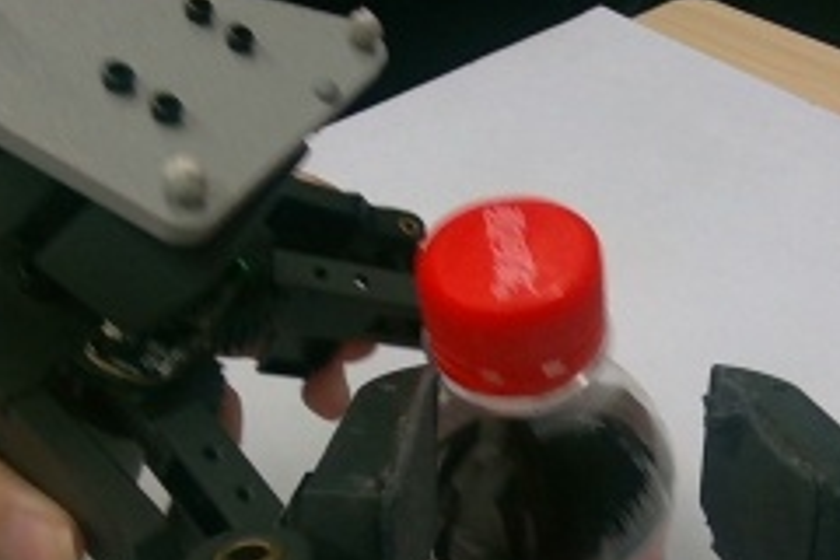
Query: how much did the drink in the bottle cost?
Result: the photo doesn't show what it cost, so i can't tell.
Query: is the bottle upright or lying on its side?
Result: it's upright
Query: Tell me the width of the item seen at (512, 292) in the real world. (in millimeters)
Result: ~29 mm
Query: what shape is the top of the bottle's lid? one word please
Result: round
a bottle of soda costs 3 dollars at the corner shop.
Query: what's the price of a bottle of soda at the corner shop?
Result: 3 dollars
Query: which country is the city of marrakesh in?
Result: it's in morocco
